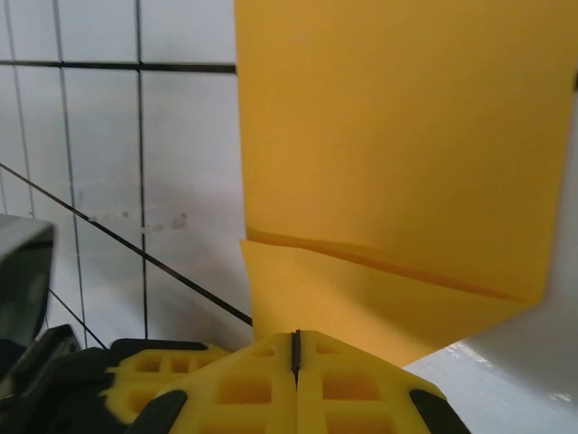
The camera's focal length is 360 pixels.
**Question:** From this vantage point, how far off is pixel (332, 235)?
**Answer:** 12 cm

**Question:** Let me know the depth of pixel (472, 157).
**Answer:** 9 cm

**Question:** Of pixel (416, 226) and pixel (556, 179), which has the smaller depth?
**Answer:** pixel (556, 179)

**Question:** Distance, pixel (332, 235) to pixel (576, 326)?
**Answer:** 7 cm

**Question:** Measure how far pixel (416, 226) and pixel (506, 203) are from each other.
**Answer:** 2 cm

